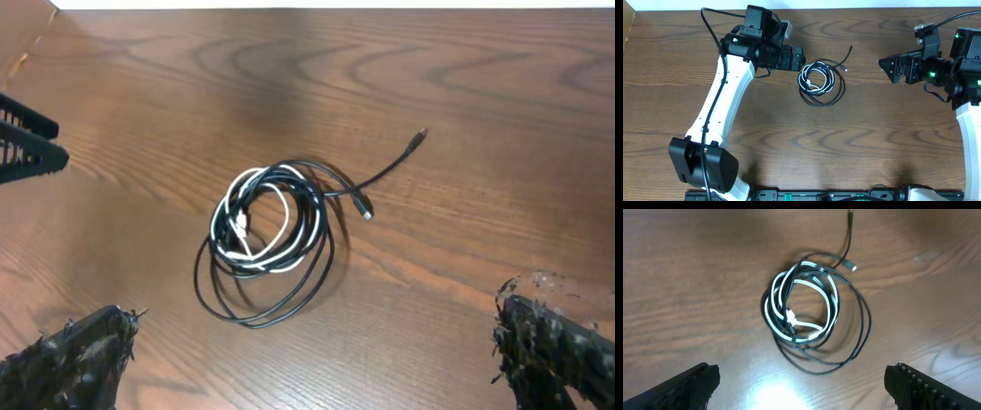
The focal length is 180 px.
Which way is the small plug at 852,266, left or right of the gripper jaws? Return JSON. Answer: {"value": "right"}
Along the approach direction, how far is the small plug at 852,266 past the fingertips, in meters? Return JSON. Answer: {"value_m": 0.274}
